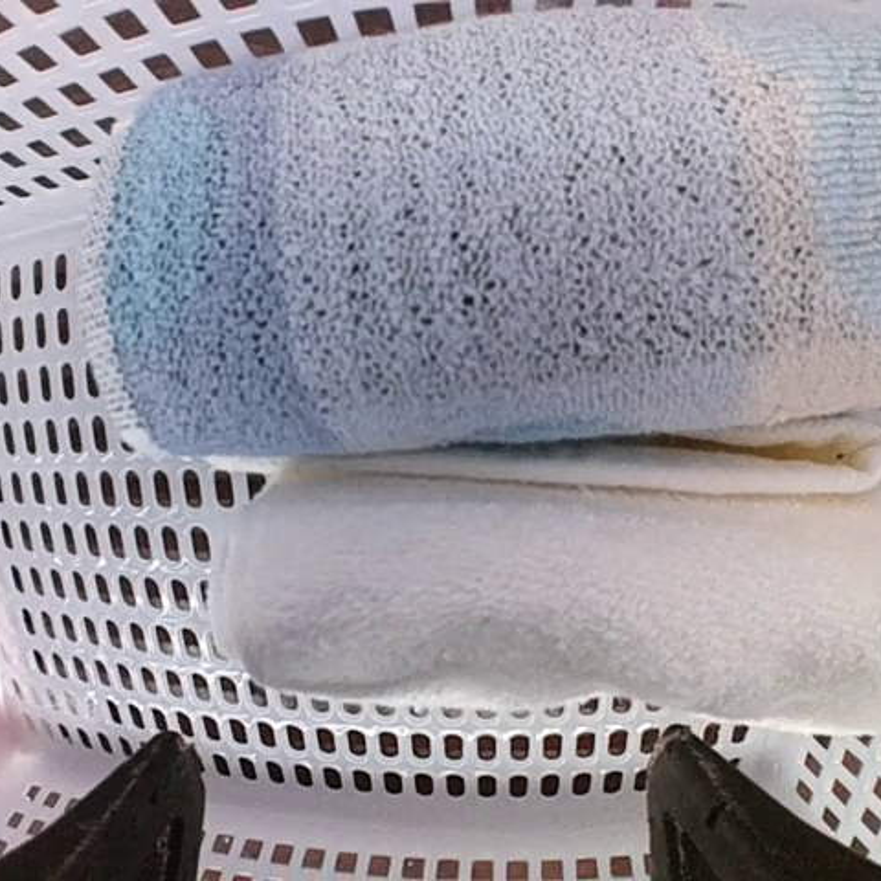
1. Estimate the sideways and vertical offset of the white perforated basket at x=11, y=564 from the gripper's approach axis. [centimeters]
Left 13.8 cm / down 2.5 cm
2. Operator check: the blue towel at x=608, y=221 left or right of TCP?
Right
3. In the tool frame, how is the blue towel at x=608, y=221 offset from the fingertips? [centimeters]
Right 2.5 cm / up 8.2 cm / forward 1.9 cm
